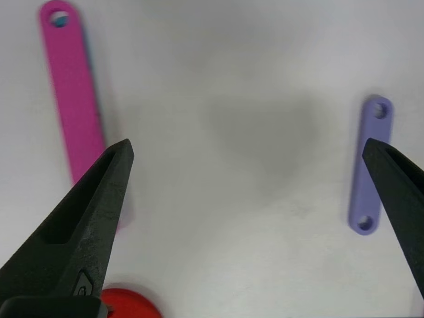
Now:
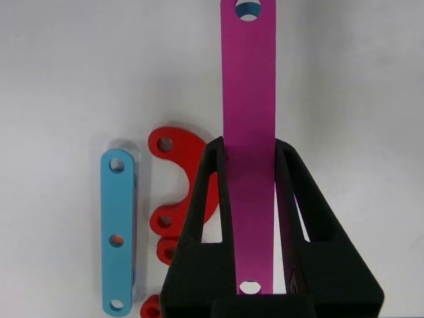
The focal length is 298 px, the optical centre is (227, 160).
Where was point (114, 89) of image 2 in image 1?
hidden
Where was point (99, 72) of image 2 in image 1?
hidden
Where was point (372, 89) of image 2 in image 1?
[294, 232]
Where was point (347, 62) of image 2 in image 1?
[269, 212]
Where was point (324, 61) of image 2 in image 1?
[249, 213]
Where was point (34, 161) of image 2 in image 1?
out of view
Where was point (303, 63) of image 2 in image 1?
[230, 217]
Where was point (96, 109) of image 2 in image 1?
hidden
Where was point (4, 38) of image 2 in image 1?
out of view
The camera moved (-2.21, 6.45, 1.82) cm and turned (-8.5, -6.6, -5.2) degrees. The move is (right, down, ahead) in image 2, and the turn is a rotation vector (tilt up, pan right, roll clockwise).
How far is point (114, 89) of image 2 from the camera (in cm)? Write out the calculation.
In image 1: hidden, so can't triangulate
Depth by eye ≈ 17.7 cm
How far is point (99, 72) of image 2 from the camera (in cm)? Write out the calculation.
In image 1: hidden, so can't triangulate
Depth by eye ≈ 17.5 cm
